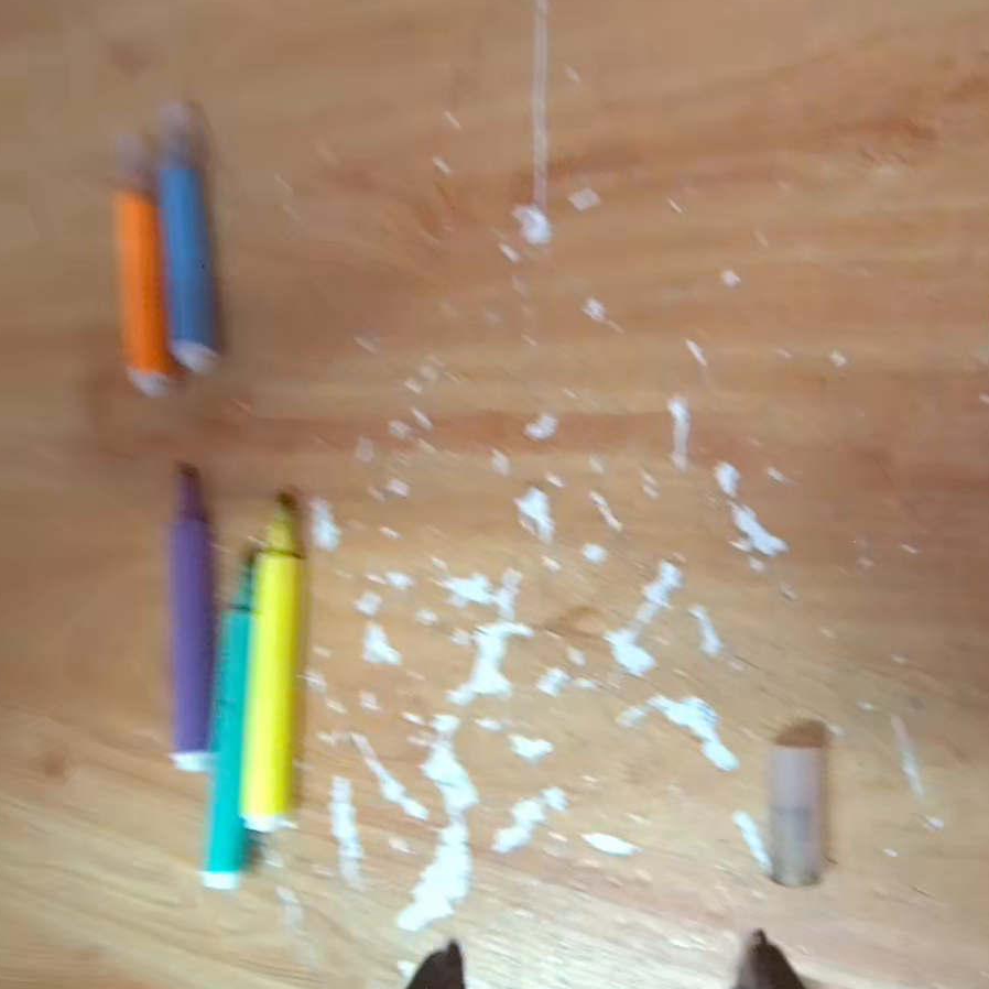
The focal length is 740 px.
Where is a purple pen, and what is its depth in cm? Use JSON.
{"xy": [189, 525], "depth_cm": 31.8}
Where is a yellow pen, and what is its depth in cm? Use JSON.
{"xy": [278, 567], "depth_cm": 29.6}
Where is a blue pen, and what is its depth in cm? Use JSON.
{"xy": [182, 136], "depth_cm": 36.7}
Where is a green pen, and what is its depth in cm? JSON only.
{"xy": [226, 788], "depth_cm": 28.5}
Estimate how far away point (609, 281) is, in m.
0.272
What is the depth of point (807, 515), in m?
0.233
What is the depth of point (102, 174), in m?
0.398
